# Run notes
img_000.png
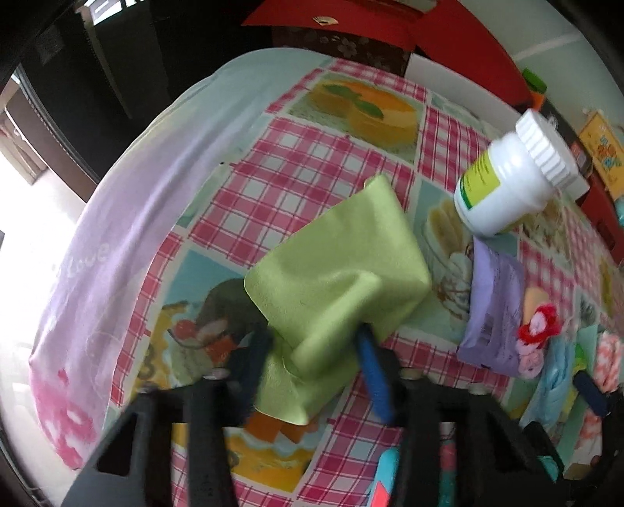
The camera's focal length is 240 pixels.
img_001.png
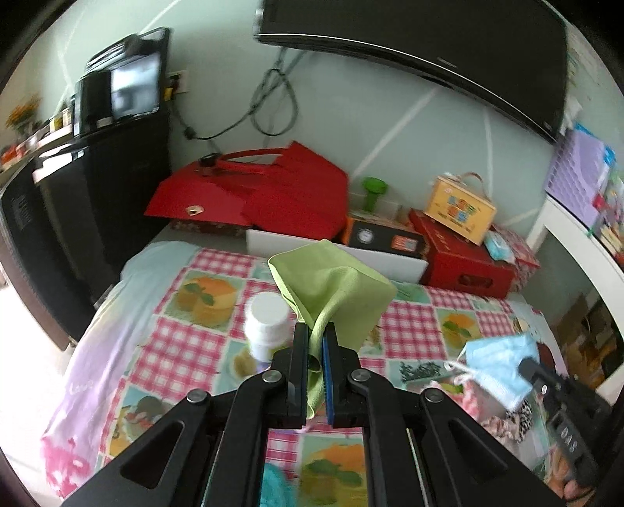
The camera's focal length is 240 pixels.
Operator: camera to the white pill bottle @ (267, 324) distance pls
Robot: That's 0.256 meters.
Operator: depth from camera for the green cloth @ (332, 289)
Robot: 0.139 meters.
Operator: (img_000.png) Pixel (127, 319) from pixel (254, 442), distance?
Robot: Estimated: 0.097 meters.
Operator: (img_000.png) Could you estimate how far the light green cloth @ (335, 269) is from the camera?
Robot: About 0.121 meters from the camera.
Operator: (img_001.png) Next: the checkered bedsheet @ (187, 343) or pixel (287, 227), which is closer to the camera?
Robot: The checkered bedsheet @ (187, 343) sits closer.
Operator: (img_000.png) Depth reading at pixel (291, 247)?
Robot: Roughly 0.125 meters from the viewpoint.
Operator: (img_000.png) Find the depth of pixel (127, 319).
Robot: 0.105 meters from the camera.
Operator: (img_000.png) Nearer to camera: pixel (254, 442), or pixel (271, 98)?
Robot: Pixel (254, 442) is in front.
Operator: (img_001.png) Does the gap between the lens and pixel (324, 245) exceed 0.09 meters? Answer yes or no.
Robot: Yes.
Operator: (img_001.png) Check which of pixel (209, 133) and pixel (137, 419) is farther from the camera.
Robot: That's pixel (209, 133).
